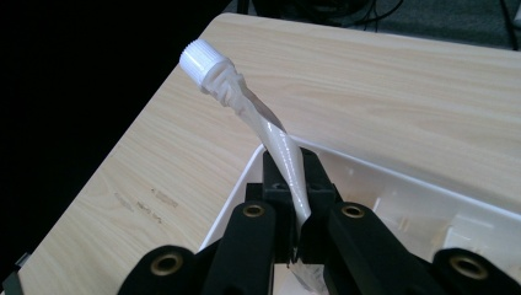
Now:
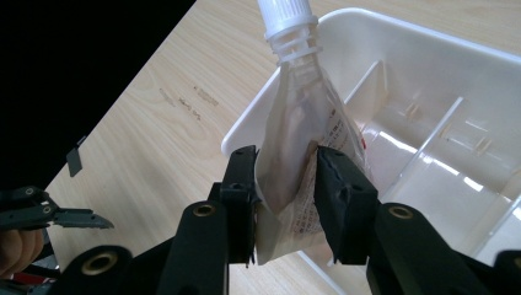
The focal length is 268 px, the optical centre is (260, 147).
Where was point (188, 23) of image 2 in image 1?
[140, 127]
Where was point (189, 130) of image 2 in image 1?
[151, 235]
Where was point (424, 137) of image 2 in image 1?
hidden
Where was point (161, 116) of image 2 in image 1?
[119, 222]
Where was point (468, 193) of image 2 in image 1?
hidden
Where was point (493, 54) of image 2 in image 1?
[389, 173]
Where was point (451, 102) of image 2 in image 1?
[373, 197]
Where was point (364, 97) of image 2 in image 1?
hidden
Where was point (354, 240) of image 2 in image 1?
on the gripper
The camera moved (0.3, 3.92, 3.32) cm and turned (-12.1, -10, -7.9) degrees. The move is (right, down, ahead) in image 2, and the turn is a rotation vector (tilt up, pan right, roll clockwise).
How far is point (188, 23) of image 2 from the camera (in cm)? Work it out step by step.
Match in image 1: (140, 127)
Lens distortion: small
With the camera's turn undone = (140, 127) rotated by (12.1, 10, 7.9) degrees = (196, 58)
Shift in y = 58 - 23 = 35 px
Pixels from centre = 58 - 147 = -89 px
Depth = (focal length · move down - pixels from centre · move ahead) / shift = (268 · 3.92 - (-89) · 3.32) / 35 = (1050.56 - (-295.48)) / 35 = 1346.04 / 35 = 38.5 cm
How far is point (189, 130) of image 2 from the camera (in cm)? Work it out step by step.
Match in image 1: (151, 235)
Lens distortion: small
With the camera's turn undone = (151, 235) rotated by (12.1, 10, 7.9) degrees = (199, 161)
Shift in y = 161 - 130 = 31 px
Pixels from centre = 161 - 147 = 14 px
Depth = (focal length · move down - pixels from centre · move ahead) / shift = (268 · 3.92 - 14 · 3.32) / 31 = (1050.56 - 46.48) / 31 = 1004.08 / 31 = 32.4 cm
